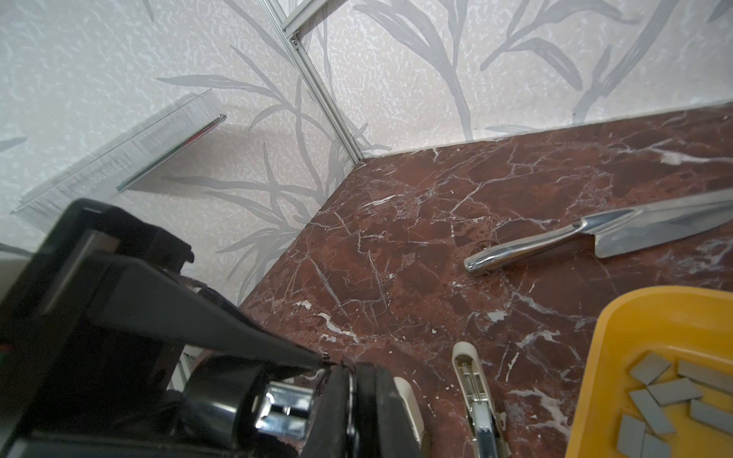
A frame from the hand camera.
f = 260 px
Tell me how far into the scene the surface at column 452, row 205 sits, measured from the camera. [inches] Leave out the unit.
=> 18.9
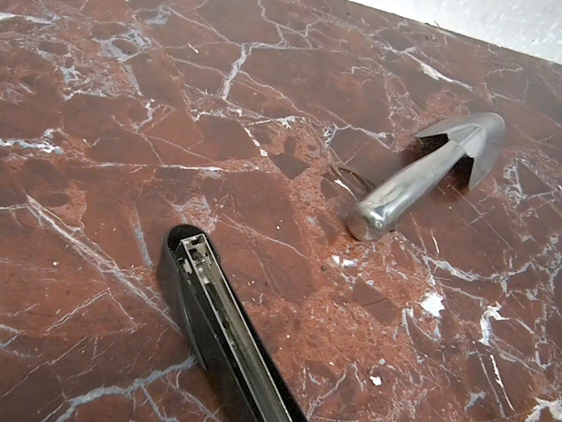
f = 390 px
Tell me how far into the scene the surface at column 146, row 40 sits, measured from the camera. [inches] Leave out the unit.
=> 12.3
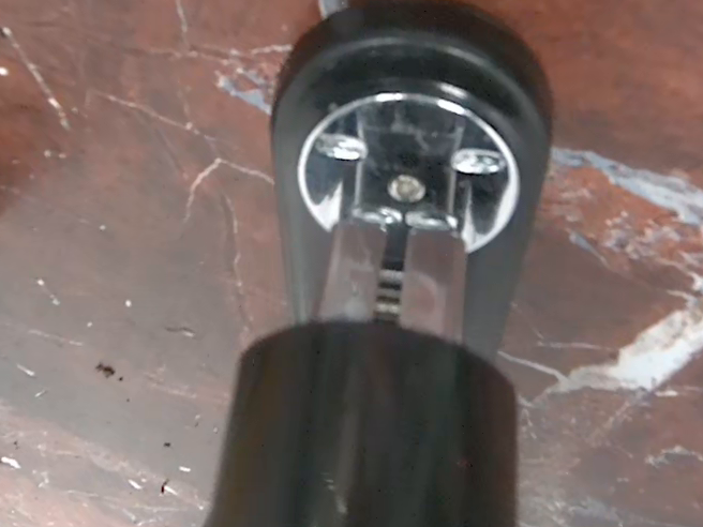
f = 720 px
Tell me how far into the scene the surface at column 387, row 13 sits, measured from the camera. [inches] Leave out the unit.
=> 3.3
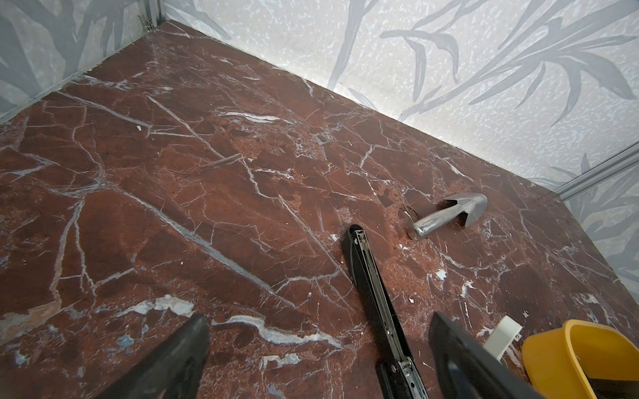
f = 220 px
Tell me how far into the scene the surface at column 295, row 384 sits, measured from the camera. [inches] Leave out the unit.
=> 7.8
